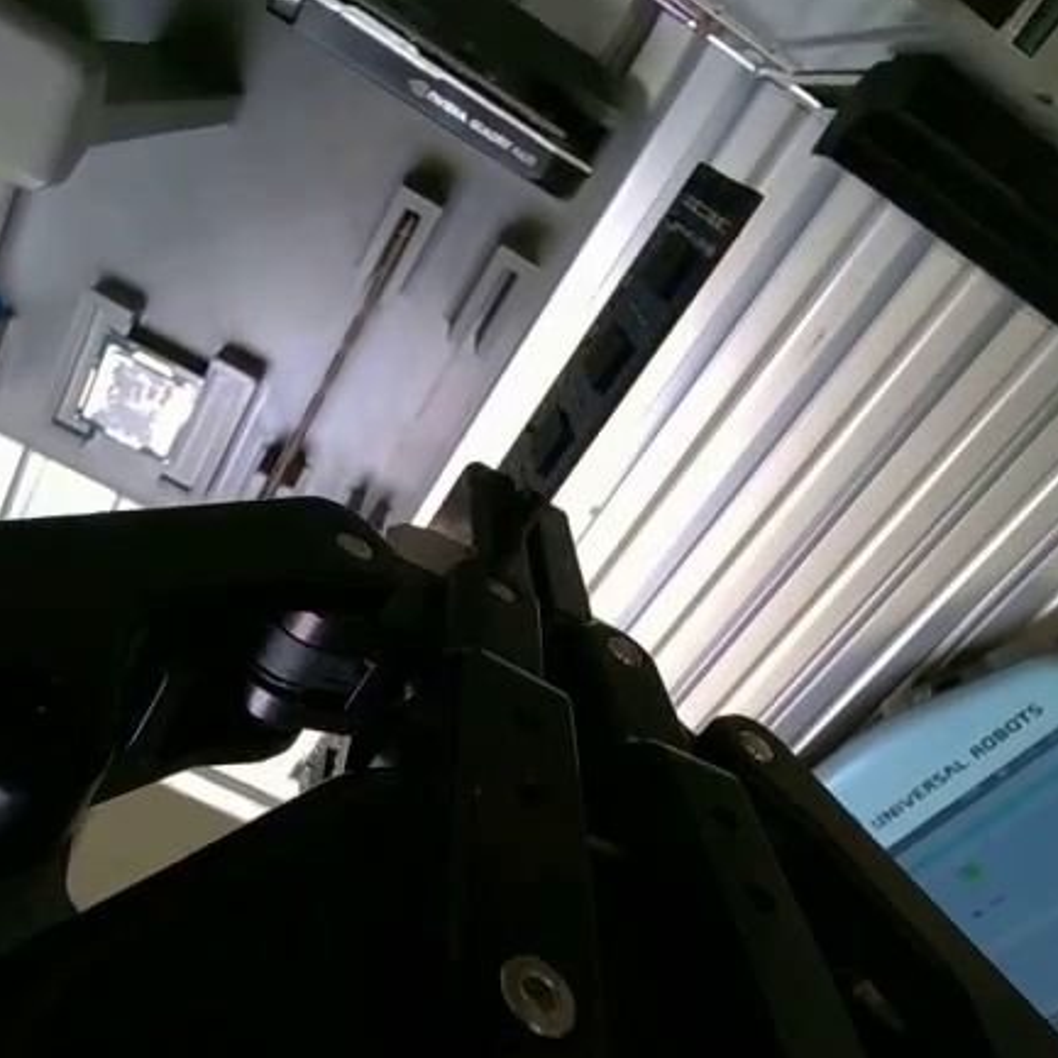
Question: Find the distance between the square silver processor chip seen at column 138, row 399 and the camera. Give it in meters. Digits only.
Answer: 0.341

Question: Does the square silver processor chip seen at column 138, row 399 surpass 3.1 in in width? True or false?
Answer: false

